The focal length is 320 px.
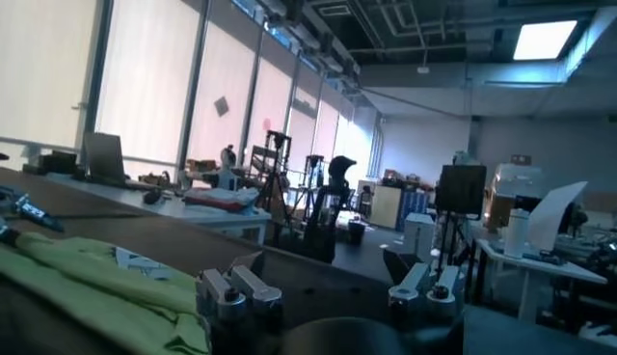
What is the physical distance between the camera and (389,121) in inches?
294.14

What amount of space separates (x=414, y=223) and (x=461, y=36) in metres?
5.231

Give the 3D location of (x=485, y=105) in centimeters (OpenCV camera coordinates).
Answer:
(376.8, -165.3, 676.5)

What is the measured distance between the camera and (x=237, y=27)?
499.3 cm

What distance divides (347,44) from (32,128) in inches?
207.58

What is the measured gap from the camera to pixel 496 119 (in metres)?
7.073

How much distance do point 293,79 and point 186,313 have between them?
6.632 meters

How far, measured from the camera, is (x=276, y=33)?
5.847 meters

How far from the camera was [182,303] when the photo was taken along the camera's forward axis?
400 millimetres

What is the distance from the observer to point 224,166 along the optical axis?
3.306 metres

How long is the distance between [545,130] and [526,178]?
130.7 cm

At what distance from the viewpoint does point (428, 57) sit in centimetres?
630.7

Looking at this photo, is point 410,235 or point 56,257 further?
point 410,235

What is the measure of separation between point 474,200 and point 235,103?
424.0 centimetres

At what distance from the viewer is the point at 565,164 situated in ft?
21.197

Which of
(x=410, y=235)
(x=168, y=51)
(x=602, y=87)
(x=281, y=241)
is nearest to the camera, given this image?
(x=410, y=235)

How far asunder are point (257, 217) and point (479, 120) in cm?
724.7

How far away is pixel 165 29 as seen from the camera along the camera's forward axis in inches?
156.52

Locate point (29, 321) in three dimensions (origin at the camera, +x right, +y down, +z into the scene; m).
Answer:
(-0.300, 0.148, 0.336)

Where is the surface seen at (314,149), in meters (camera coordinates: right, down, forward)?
(0.115, -0.804, 7.598)

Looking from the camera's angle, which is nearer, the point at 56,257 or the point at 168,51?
the point at 56,257

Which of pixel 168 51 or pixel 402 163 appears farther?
pixel 402 163

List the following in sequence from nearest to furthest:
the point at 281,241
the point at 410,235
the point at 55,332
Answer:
1. the point at 55,332
2. the point at 410,235
3. the point at 281,241
